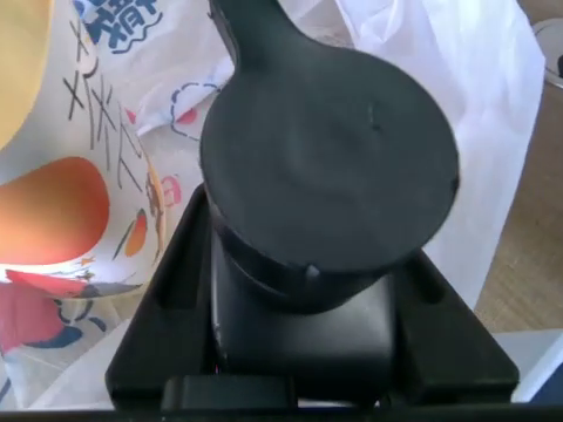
Which of the two, the surface at (476, 29) or the surface at (40, 184), is further from the camera? -> the surface at (476, 29)
Which of the two, the surface at (469, 150) or the surface at (190, 313), is further from the camera? -> the surface at (469, 150)
Which of the two, the surface at (147, 378) or the surface at (96, 196), is further from the camera? -> the surface at (96, 196)
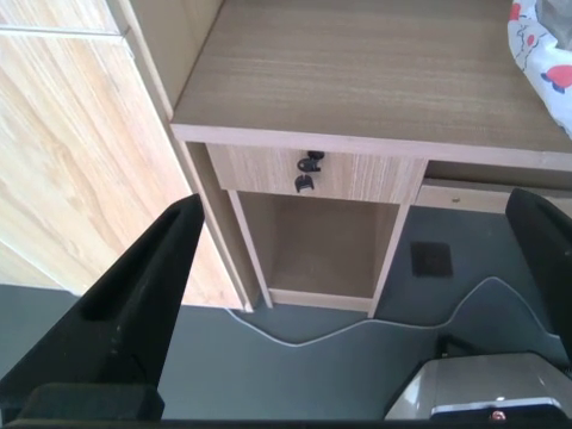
Which of the two, the surface at (74, 205) or the surface at (14, 324), is further from the camera? -> the surface at (14, 324)
Which of the two, the surface at (333, 303) or the surface at (143, 210), is further from the camera? -> the surface at (333, 303)
Which of the two, the surface at (262, 296) or the surface at (223, 64), is further from the camera? -> the surface at (262, 296)
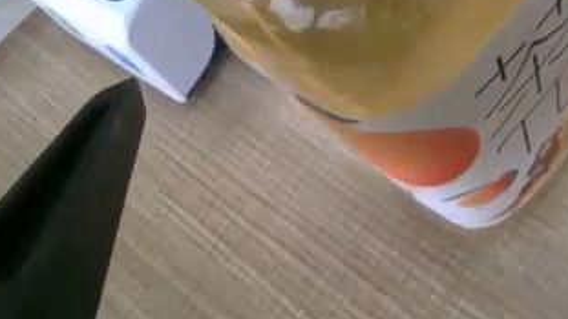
Which of the two, the surface at (554, 312) or the surface at (170, 243), is further from the camera? -> the surface at (170, 243)
Which of the two, the surface at (452, 8) or the surface at (539, 82), is further from the camera? -> the surface at (539, 82)
Which of the two, the surface at (393, 123) or the surface at (223, 285), is further from the camera? -> the surface at (223, 285)
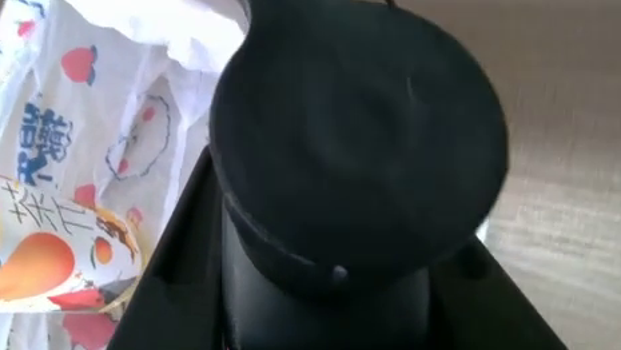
Which of the two, the surface at (195, 349) or the surface at (87, 297), is further from the camera? -> the surface at (87, 297)
Which of the two, the surface at (30, 279) or the surface at (59, 335), is further from the camera? -> the surface at (59, 335)
Which of the two, the surface at (82, 199) or the surface at (8, 255), is further from the camera? -> the surface at (82, 199)
